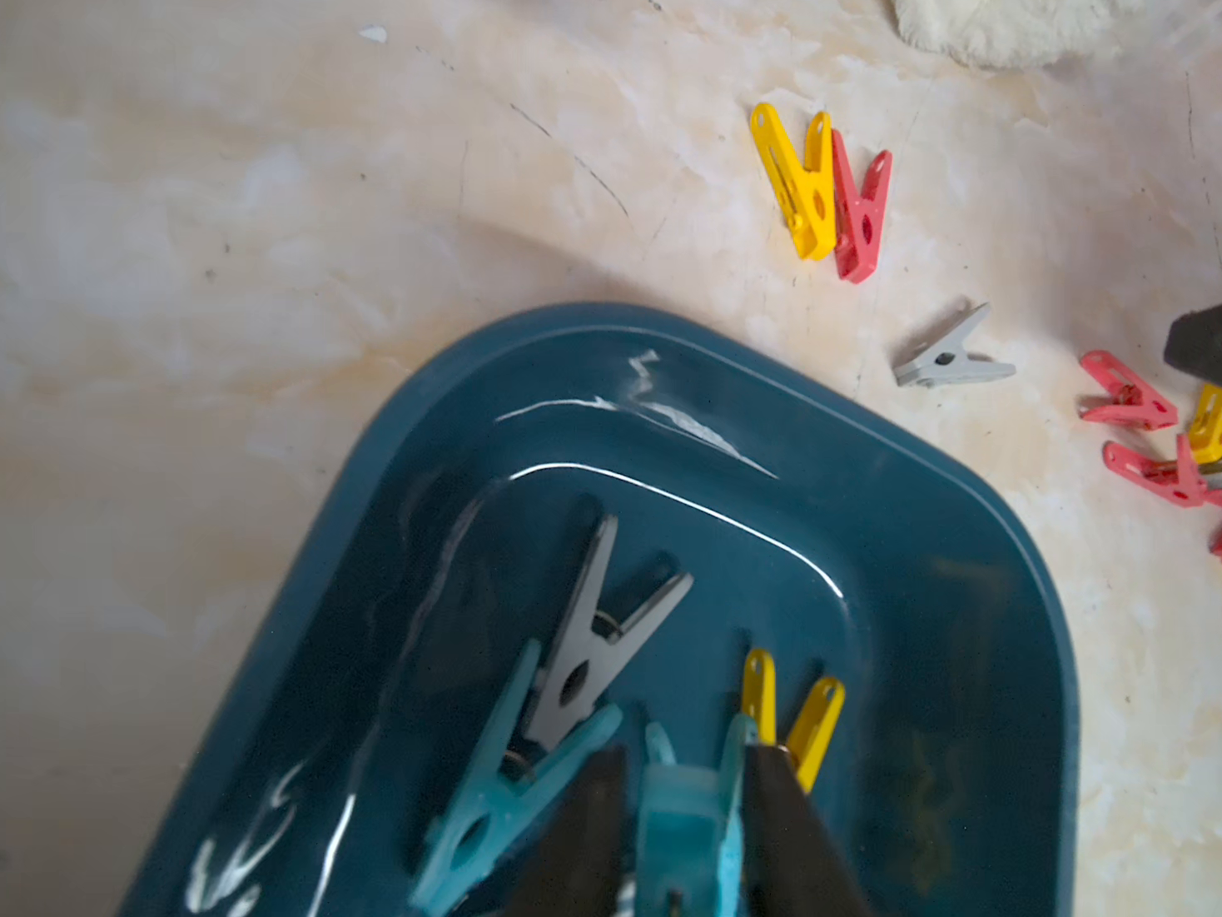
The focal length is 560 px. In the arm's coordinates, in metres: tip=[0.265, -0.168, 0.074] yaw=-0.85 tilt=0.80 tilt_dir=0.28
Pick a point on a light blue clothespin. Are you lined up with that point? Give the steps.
Light blue clothespin: at (685, 830)
Spot straight below the gripper: (680, 777)
Error right in the image: about -0.005 m
Error up in the image: about -0.003 m
Image right, in the arm's axes = (cos(yaw), sin(yaw)) = (cos(-0.85), sin(-0.85)) = (0.660, -0.751)
Image up, in the arm's axes = (-sin(yaw), cos(yaw)) = (0.751, 0.660)
Move = error right * image right + error up * image up = -0.005 * (0.660, -0.751) + (-0.003) * (0.751, 0.660) = (-0.006, 0.002) m
New position = tip + move = (0.265, -0.168) + (-0.006, 0.002) = (0.259, -0.166) m
Length of the move = sqrt((-0.006)^2 + 0.002^2) = 0.006 m
Lined up (within 0.02 m)? 0.006 < 0.02, so yes
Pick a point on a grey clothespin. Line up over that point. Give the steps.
Grey clothespin: at (599, 641)
Spot straight below the gripper: (680, 777)
Error right in the image: about -0.001 m
Error up in the image: about 0.018 m
Image right, in the arm's axes = (cos(yaw), sin(yaw)) = (cos(-0.85), sin(-0.85)) = (0.660, -0.751)
Image up, in the arm's axes = (-sin(yaw), cos(yaw)) = (0.751, 0.660)
Move = error right * image right + error up * image up = -0.001 * (0.660, -0.751) + 0.018 * (0.751, 0.660) = (0.013, 0.013) m
New position = tip + move = (0.265, -0.168) + (0.013, 0.013) = (0.278, -0.155) m
Length of the move = sqrt(0.013^2 + 0.013^2) = 0.018 m
Lined up before moving (within 0.02 m)? 0.018 < 0.02, so yes
